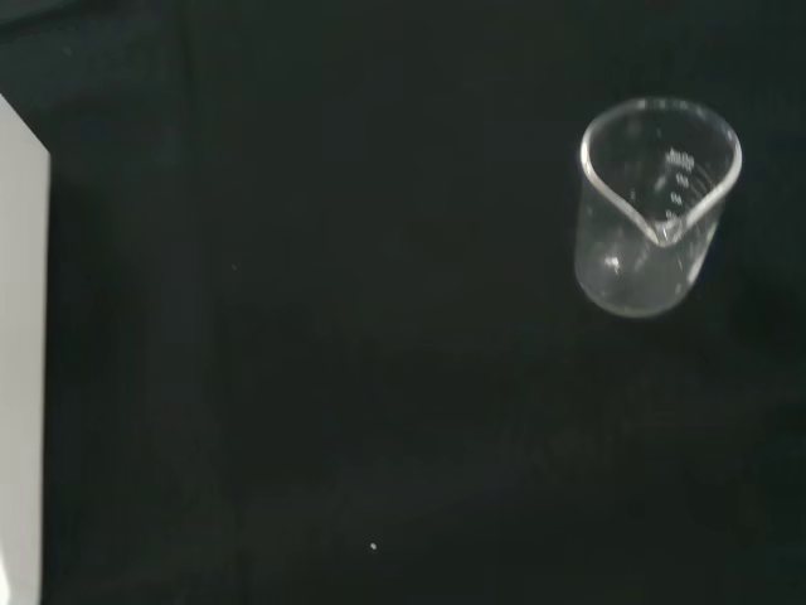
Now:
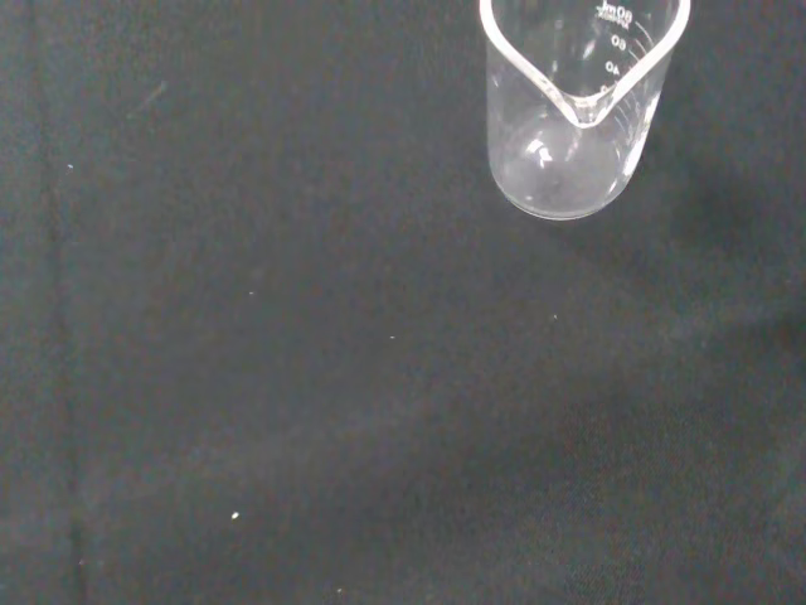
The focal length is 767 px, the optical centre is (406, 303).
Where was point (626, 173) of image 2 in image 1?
[689, 280]
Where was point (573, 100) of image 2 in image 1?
[654, 225]
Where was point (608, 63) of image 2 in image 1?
[673, 193]
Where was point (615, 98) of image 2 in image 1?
[681, 224]
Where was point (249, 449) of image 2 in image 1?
[377, 497]
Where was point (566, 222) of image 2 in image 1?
[637, 318]
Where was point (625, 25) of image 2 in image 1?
[688, 168]
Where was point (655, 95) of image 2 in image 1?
[712, 220]
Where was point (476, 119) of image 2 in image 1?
[561, 233]
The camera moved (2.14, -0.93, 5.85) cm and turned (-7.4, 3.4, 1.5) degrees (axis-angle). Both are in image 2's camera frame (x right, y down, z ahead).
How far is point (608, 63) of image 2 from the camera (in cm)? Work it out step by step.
Match in image 1: (673, 193)
Lens distortion: small
With the camera's turn undone = (673, 193) rotated by (7.4, -3.4, -1.5) degrees = (625, 86)
Parallax in y = 86 - 63 = 23 px
Pixels from centre = 86 - 303 = -217 px
Depth = (focal length · move down - pixels from centre · move ahead) / parallax = (767 · (-0.93) - (-217) · 5.85) / 23 = (-713.31 - (-1269.45)) / 23 = 556.14 / 23 = 24.2 cm
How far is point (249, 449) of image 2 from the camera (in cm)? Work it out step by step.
Match in image 1: (377, 497)
Lens distortion: small
With the camera's turn undone = (377, 497) rotated by (7.4, -3.4, -1.5) degrees = (336, 396)
Parallax in x = 336 - 249 = 87 px
Pixels from centre = 336 - 406 = -70 px
Depth = (focal length · move right - pixels from centre · move ahead) / parallax = (767 · 2.14 - (-70) · 5.85) / 87 = (1641.38 - (-409.5)) / 87 = 2050.88 / 87 = 23.6 cm
